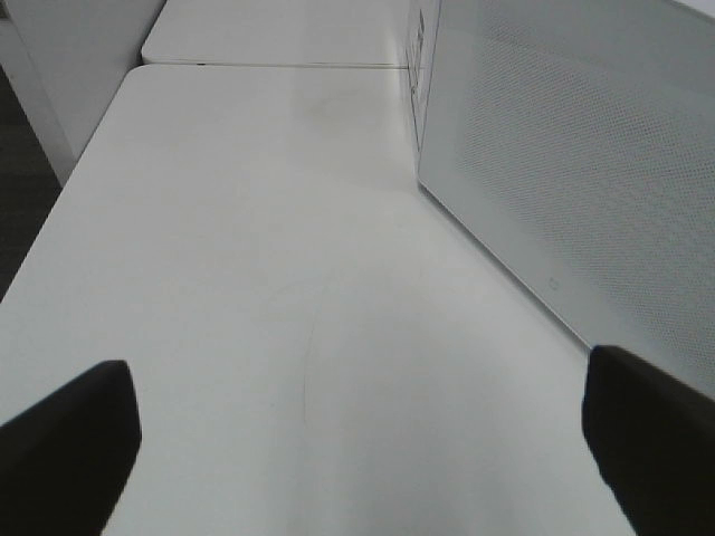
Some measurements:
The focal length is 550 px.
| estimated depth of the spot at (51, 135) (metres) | 0.561 |
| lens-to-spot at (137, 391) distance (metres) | 0.398 |
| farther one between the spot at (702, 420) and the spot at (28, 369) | spot at (28, 369) |
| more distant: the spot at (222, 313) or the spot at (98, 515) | spot at (222, 313) |
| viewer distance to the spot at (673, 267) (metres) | 0.330 |
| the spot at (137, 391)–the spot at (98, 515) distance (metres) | 0.319 |
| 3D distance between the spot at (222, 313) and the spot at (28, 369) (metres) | 0.143 |
